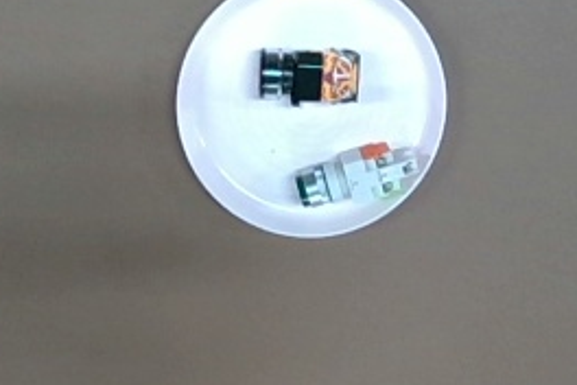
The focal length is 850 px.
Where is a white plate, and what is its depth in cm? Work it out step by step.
Location: (243, 141)
Edge pixels: (178, 103), (444, 103)
Apparent size = 444 − 178 = 266 px
True size ≈ 18.5 cm
Distance from the camera = focal length × true size / apparent size = 850 × 18.5 / 266 = 59.1 cm
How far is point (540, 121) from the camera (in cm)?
59.7
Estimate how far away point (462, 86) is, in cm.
59.2
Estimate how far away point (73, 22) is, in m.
0.59
